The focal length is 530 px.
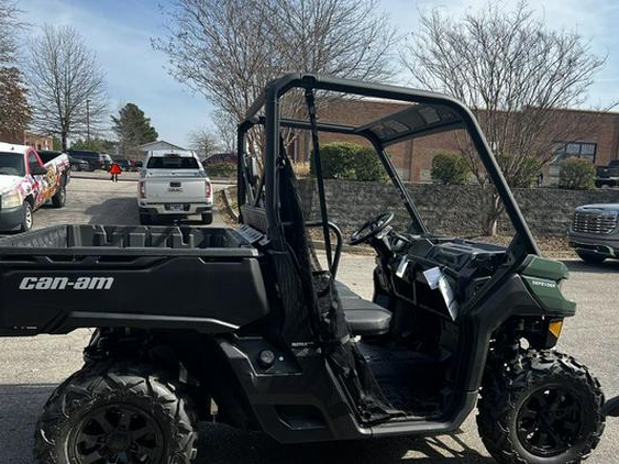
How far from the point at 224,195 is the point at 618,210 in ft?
39.8

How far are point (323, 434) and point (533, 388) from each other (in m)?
1.20

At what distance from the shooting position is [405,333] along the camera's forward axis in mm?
3963

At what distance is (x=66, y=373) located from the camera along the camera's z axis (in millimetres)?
4453

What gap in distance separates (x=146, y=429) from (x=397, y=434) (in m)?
1.28

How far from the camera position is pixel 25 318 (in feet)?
8.32

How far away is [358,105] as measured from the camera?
1128cm

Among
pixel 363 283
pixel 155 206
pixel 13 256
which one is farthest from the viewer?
pixel 155 206

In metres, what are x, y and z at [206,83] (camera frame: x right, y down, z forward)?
(-2.80, -4.04, 14.58)

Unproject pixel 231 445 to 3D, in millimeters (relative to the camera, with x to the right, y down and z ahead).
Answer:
(-487, 1335, 3352)

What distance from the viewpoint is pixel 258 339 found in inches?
109

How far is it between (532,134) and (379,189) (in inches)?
159

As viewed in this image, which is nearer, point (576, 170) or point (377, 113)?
point (377, 113)

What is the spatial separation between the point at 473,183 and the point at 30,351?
12708 mm

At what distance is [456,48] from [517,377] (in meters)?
10.8

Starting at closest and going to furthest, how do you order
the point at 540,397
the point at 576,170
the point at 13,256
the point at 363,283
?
the point at 13,256 < the point at 540,397 < the point at 363,283 < the point at 576,170

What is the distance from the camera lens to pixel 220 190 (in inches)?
852

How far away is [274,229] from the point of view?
267cm

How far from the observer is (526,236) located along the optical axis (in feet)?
9.57

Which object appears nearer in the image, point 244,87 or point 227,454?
point 227,454

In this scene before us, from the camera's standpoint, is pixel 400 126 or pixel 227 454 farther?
pixel 400 126

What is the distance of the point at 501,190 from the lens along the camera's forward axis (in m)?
2.91

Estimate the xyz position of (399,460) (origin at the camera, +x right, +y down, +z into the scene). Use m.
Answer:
(0.55, 1.39, 3.25)
